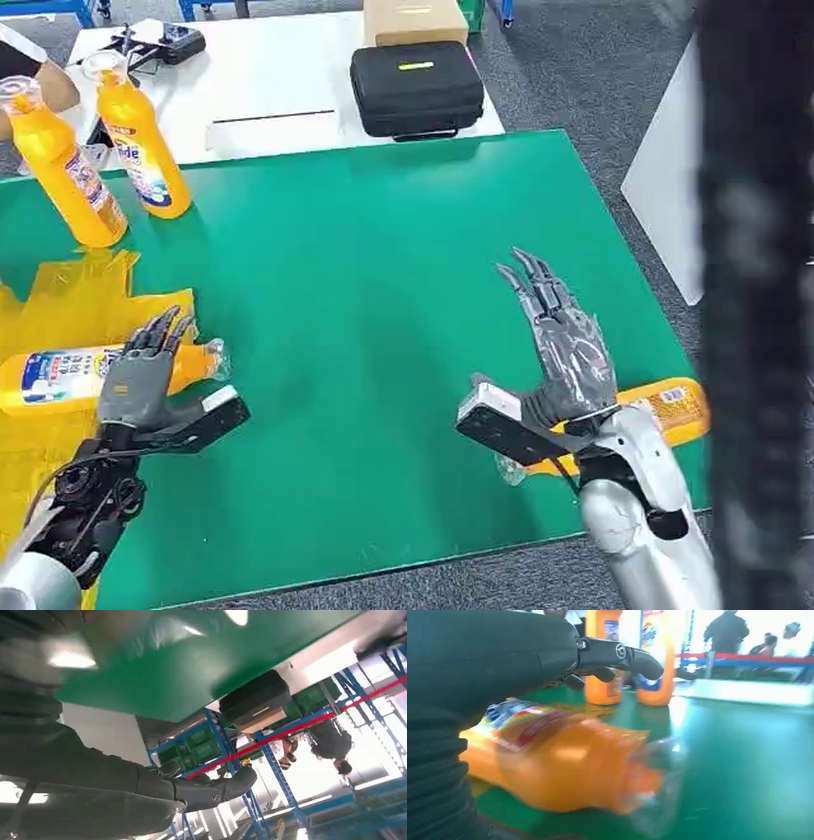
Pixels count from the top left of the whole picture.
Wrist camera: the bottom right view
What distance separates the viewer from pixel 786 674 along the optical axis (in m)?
1.667

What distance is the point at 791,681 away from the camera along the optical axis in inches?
63.54
